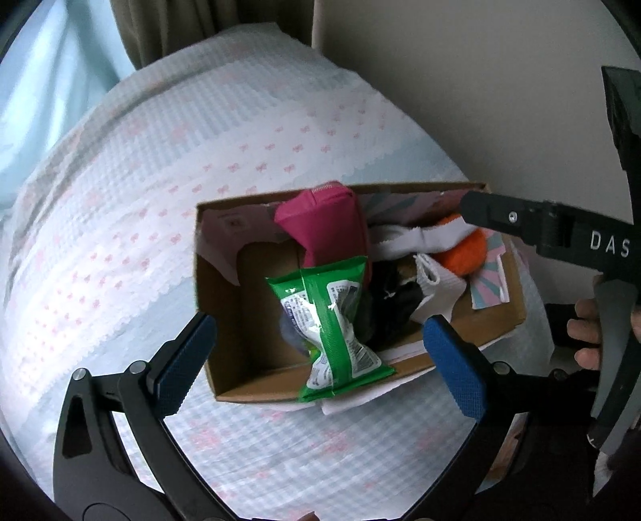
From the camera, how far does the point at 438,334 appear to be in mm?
90

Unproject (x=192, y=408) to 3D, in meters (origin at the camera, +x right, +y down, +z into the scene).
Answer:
(-0.143, 0.176, 0.206)

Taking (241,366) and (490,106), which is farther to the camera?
(490,106)

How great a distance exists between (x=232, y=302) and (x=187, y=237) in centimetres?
10.2

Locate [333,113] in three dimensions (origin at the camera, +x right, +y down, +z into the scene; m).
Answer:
(0.018, -0.205, 0.328)

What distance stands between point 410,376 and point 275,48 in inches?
22.61

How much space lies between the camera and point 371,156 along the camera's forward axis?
31.1 centimetres

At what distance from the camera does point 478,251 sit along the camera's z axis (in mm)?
238

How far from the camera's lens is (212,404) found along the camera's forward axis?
0.691ft

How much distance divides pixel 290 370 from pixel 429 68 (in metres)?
0.57

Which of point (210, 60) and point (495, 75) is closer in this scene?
point (495, 75)

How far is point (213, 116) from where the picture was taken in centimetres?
30.9

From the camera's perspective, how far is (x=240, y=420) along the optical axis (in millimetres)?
208

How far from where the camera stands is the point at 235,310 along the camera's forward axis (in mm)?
225

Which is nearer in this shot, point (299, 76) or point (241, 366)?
point (241, 366)

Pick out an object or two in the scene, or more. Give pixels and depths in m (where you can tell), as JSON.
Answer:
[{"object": "green wipes pack", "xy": [332, 320]}, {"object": "grey cloth", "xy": [420, 238]}, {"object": "white textured cloth", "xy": [436, 288]}, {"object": "pink pouch", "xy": [324, 220]}, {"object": "cardboard box", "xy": [224, 280]}, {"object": "orange pompom", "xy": [464, 252], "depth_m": 0.237}]

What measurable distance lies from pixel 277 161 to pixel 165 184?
15.6cm

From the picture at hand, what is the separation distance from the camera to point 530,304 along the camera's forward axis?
275 mm
